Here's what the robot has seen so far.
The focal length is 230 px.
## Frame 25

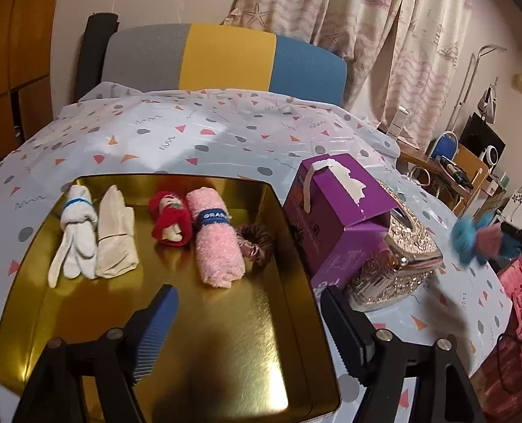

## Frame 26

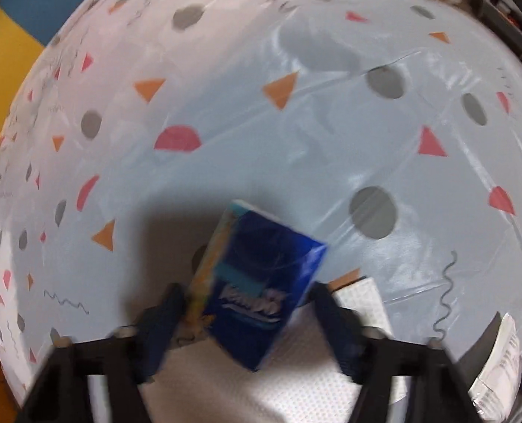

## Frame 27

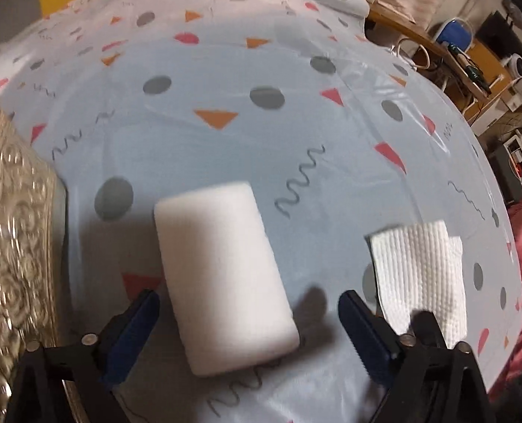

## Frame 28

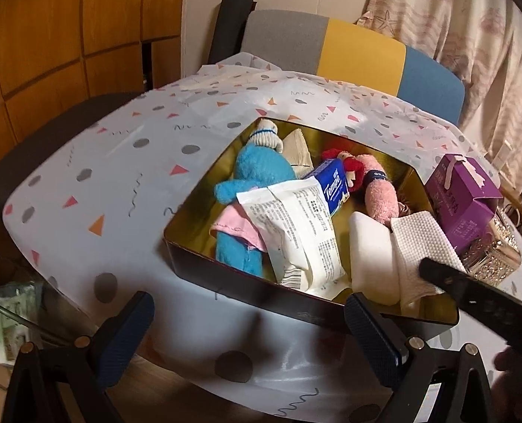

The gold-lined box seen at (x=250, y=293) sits 0.171 meters from the camera.
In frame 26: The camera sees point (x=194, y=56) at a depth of 0.142 meters.
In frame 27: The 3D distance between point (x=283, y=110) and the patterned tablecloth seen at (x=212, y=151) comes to 0.077 meters.
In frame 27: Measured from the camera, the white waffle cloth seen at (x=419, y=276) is 0.132 meters away.
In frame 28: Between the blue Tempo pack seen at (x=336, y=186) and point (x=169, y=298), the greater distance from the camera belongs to the blue Tempo pack seen at (x=336, y=186).
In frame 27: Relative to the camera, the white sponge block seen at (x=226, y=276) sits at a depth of 0.099 meters.
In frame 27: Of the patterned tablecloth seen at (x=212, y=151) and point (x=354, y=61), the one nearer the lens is the patterned tablecloth seen at (x=212, y=151).
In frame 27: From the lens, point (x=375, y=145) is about 0.196 meters away.
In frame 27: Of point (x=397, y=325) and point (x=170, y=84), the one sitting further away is point (x=170, y=84).
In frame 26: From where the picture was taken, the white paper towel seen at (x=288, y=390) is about 0.107 meters away.
